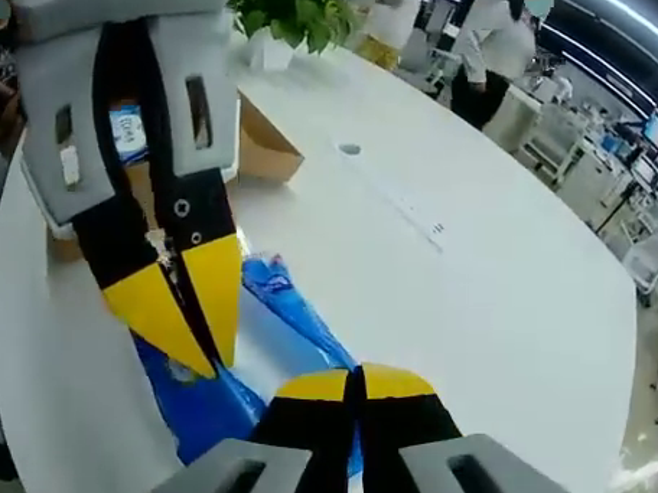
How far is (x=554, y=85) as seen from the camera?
141.31 inches

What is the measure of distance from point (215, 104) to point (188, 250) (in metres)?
0.048

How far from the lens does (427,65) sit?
3.014m

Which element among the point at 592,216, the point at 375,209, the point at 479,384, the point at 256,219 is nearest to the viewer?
the point at 479,384

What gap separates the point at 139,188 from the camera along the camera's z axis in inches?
9.92

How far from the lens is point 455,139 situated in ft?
2.376

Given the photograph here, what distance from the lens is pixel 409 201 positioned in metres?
0.462

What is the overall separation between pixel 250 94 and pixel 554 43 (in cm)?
669.3

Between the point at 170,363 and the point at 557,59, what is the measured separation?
6.993 metres

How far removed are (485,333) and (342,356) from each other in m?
0.274

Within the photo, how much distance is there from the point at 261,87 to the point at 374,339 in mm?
615

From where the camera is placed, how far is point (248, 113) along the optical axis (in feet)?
1.441

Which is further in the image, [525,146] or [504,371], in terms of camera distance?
[525,146]

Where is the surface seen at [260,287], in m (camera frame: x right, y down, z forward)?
(-0.030, 0.018, 0.131)

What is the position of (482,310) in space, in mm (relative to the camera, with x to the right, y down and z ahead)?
(193, 84, 346)

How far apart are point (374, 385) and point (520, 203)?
2.166 feet

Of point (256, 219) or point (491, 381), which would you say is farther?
point (256, 219)

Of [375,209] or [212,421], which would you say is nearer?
[212,421]

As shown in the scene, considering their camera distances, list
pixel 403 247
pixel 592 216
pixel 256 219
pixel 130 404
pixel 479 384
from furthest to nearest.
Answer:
pixel 592 216 > pixel 403 247 > pixel 256 219 > pixel 479 384 > pixel 130 404

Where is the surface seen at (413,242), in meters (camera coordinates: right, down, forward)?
(0.113, -0.005, 0.399)

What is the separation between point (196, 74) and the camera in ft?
0.266

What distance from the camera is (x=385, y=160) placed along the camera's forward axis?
530mm

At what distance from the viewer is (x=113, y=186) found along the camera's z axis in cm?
7.1
